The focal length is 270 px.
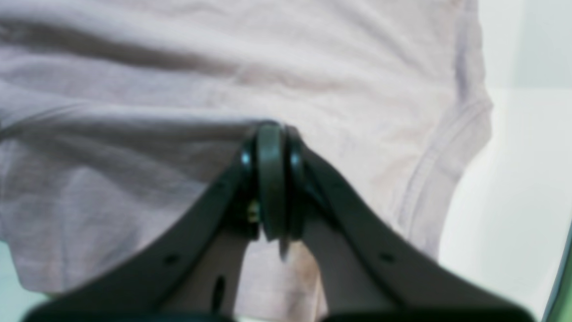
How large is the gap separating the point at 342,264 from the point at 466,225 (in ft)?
0.564

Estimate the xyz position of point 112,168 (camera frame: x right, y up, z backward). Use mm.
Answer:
(-97, -4, -148)

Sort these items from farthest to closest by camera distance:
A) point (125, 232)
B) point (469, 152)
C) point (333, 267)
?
point (469, 152) → point (125, 232) → point (333, 267)

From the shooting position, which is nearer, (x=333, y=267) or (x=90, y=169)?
(x=333, y=267)

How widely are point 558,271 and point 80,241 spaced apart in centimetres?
33.6

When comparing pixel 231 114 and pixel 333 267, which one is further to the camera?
pixel 231 114

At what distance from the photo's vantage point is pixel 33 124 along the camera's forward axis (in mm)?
137

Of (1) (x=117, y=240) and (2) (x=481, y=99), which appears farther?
(2) (x=481, y=99)

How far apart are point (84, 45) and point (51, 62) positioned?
1.9cm

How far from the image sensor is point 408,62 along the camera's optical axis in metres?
0.191

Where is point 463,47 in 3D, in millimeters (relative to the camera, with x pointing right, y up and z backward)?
(131, 84, -202)

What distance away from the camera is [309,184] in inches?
3.56

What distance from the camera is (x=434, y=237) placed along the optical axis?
18.5 centimetres

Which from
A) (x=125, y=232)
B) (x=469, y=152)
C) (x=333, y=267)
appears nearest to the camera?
(x=333, y=267)

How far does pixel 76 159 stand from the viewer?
0.477 ft

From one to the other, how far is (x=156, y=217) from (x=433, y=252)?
178mm

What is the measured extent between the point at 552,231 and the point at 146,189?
0.294m

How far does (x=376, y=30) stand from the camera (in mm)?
187

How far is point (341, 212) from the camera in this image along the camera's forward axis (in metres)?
0.073

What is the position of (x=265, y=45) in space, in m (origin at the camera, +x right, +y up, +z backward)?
(-0.013, 0.072, -0.170)

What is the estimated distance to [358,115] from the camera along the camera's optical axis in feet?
0.591

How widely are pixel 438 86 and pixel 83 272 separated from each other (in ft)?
0.827

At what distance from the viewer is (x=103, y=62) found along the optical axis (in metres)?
0.152
